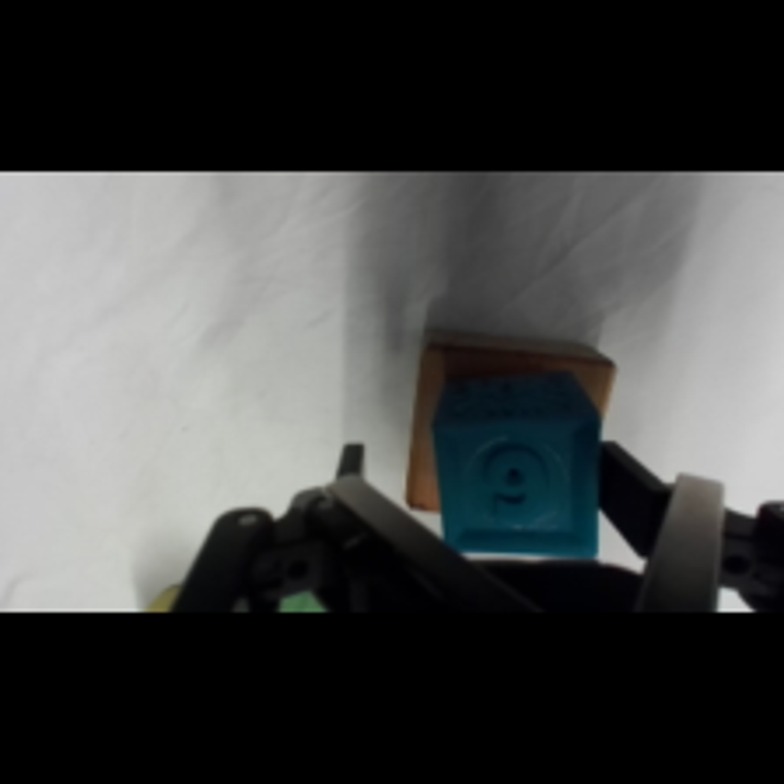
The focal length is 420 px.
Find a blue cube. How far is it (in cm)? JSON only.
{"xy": [519, 460], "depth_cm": 13.8}
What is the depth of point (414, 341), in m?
0.225
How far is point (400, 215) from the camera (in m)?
0.207
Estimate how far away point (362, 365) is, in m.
0.232
